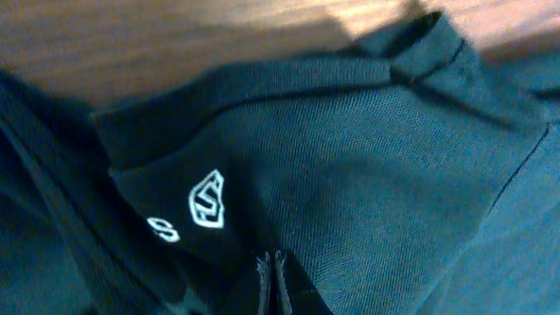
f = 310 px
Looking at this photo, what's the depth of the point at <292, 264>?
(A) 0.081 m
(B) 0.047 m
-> A
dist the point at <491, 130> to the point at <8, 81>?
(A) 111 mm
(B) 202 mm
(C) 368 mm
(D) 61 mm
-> B
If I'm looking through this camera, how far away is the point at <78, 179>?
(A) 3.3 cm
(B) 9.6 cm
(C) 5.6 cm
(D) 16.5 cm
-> B
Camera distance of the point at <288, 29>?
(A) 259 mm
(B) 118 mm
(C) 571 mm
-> B
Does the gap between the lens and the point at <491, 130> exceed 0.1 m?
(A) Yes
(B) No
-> A
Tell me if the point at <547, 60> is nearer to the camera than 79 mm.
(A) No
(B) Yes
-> A
